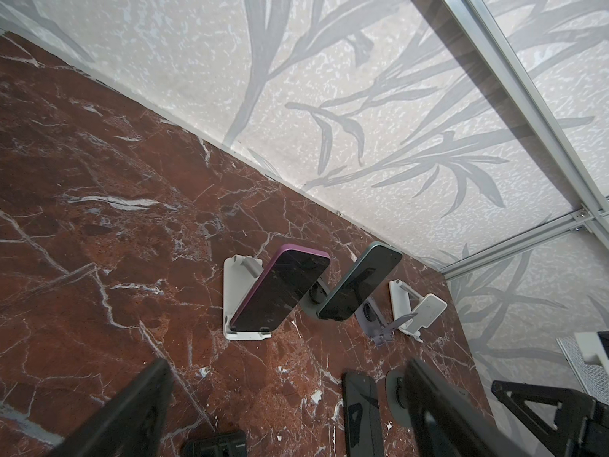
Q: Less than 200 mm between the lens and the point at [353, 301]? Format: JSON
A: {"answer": false}
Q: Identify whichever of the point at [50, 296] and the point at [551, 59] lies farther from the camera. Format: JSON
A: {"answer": "point at [551, 59]"}
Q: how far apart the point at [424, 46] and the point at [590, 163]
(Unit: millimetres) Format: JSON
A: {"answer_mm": 481}
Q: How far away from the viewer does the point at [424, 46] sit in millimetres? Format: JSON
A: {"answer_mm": 416}
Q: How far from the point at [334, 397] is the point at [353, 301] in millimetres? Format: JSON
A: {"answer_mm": 137}
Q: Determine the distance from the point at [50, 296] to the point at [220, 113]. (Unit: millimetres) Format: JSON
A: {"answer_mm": 373}
